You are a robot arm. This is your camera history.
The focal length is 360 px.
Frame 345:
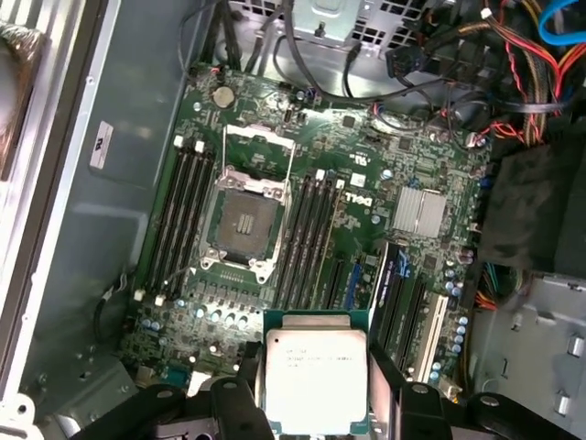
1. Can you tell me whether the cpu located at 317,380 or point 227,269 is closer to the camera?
cpu located at 317,380
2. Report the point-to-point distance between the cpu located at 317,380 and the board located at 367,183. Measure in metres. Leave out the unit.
0.240
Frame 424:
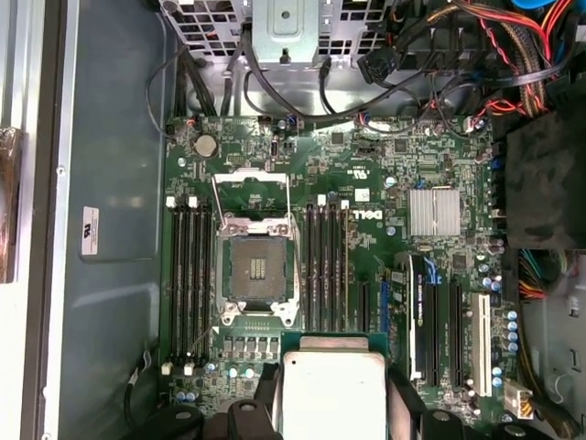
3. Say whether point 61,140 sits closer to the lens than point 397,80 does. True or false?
True.
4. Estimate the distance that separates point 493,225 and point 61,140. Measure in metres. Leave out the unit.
0.336
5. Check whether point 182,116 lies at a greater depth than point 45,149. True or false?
True.
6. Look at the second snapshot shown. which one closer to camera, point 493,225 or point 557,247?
point 557,247
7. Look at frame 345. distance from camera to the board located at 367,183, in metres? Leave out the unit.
0.352
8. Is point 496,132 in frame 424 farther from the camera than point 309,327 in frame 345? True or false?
True.
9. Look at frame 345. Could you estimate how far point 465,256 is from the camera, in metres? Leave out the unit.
0.345
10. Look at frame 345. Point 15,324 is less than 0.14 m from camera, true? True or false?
False.
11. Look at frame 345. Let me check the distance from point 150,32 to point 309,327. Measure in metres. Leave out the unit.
0.239
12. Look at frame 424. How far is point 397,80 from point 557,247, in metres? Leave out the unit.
0.187
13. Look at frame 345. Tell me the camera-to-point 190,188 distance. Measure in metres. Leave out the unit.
0.347
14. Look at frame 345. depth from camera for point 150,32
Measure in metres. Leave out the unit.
0.260
